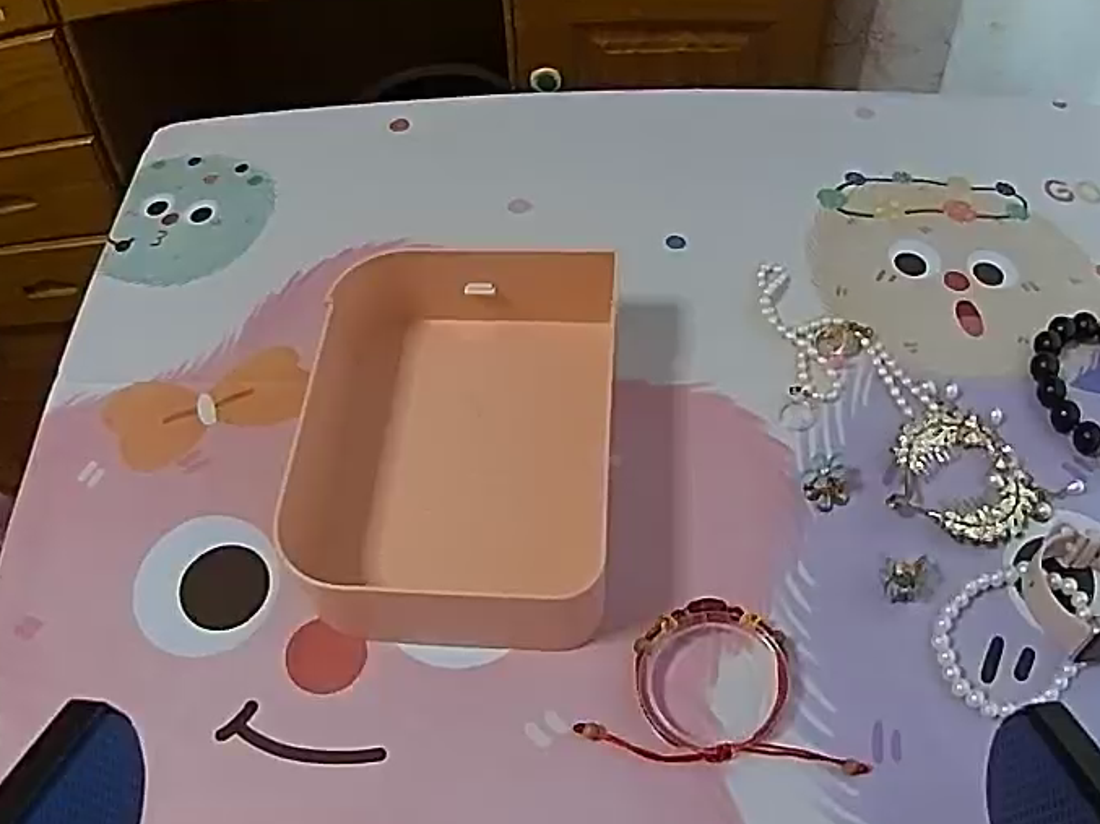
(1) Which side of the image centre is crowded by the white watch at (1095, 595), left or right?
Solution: Right.
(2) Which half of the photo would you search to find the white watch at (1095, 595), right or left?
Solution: Right.
